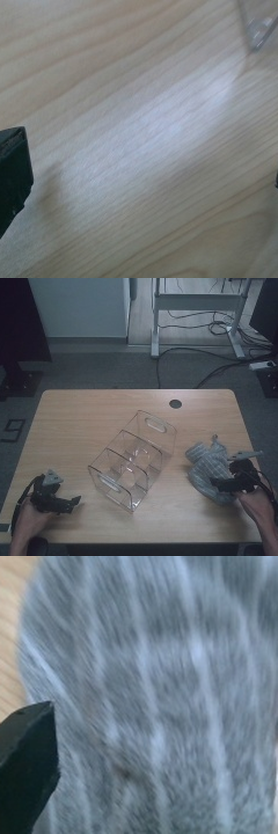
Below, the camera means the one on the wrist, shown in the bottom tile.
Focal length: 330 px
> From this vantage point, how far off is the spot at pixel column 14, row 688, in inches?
6.4 in
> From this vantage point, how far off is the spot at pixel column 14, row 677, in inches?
6.5 in
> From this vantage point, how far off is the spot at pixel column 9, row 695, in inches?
6.4 in
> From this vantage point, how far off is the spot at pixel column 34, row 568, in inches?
7.5 in
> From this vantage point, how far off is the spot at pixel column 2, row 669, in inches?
6.6 in
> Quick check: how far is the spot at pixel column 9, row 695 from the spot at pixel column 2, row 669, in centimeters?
1.5 cm
